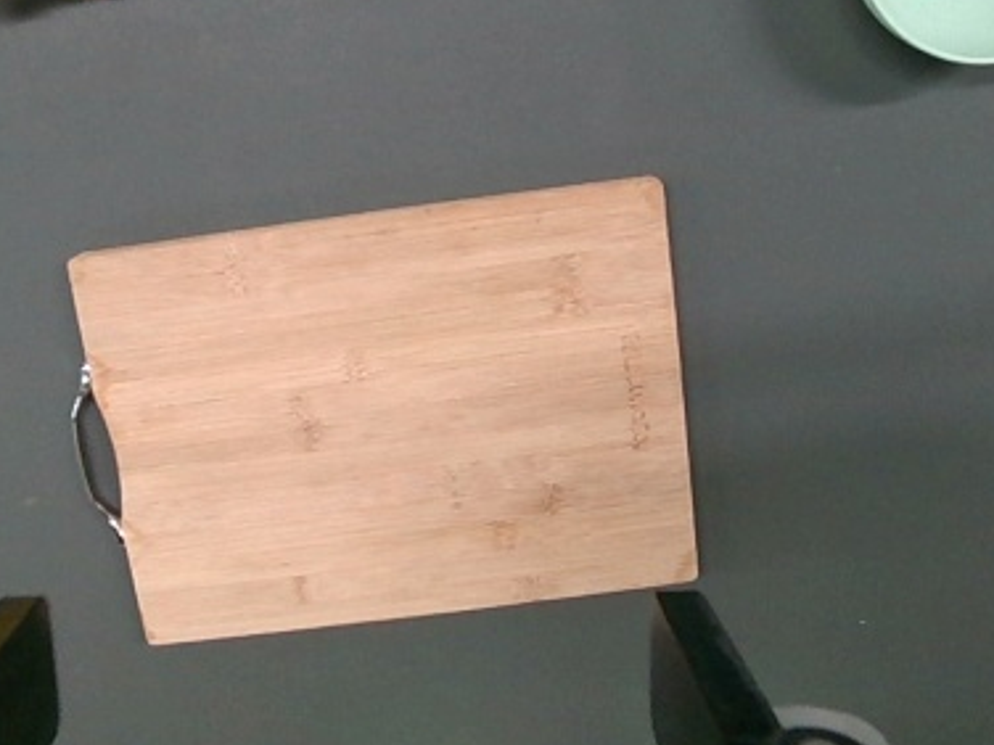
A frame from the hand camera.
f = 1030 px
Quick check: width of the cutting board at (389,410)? About 32.8 centimeters.
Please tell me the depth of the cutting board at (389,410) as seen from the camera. About 58.1 centimeters.
